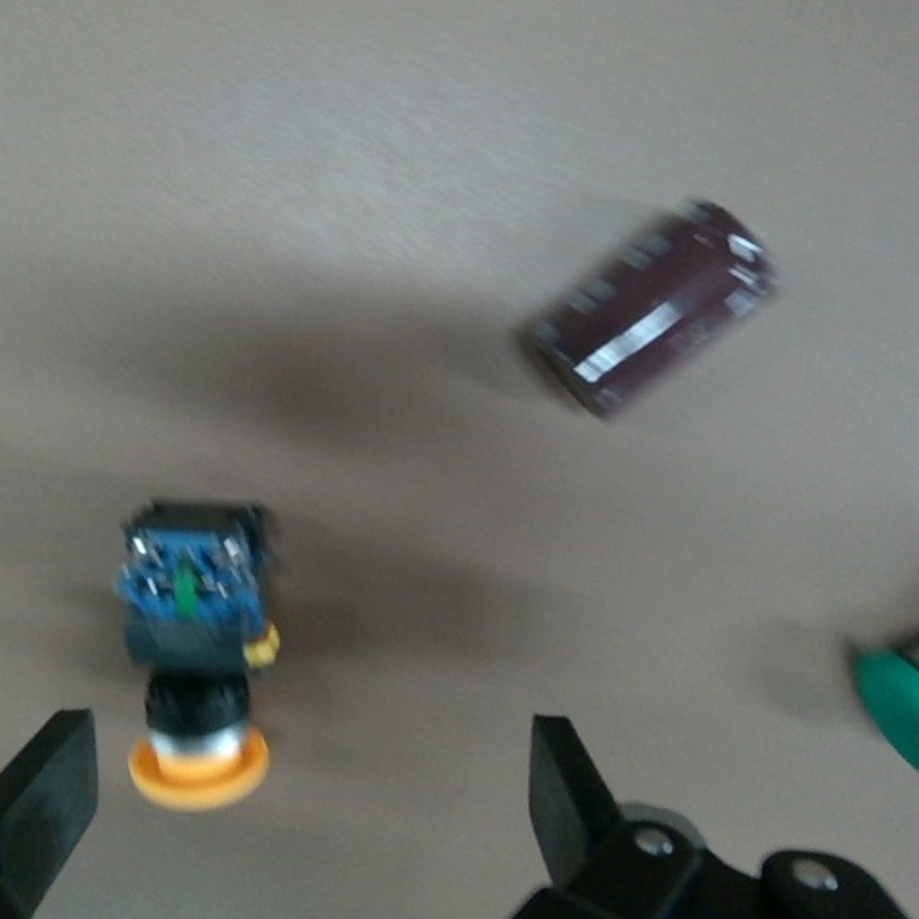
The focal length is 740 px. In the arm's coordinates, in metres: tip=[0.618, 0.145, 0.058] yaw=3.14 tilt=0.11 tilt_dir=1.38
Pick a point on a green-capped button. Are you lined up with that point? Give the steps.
Green-capped button: pixel (914, 715)
Where the gripper would land: (334, 616)
Gap right in the picture: about 0.161 m
Gap up in the picture: about -0.021 m
Picture right, in the arm's axes = (cos(yaw), sin(yaw)) = (cos(3.14), sin(3.14)) = (-1.000, 0.002)
Picture up, in the arm's axes = (-sin(yaw), cos(yaw)) = (-0.002, -1.000)
Move = gap right * picture right + gap up * picture up = 0.161 * (-1.000, 0.002) + (-0.021) * (-0.002, -1.000) = (-0.161, 0.021) m
Goal = tip + move = (0.618, 0.145) + (-0.161, 0.021) = (0.457, 0.166) m
Length of the move = sqrt((-0.161)^2 + 0.021^2) = 0.162 m
Lined up (within 0.02 m)? 0.162 >= 0.02, so no
